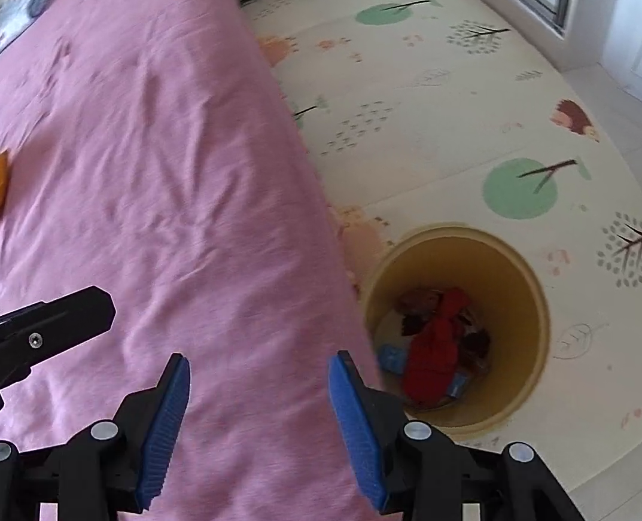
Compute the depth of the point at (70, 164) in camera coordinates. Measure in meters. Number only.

0.362

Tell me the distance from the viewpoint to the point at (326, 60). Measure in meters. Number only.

1.025

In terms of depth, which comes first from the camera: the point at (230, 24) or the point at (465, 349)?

point at (230, 24)

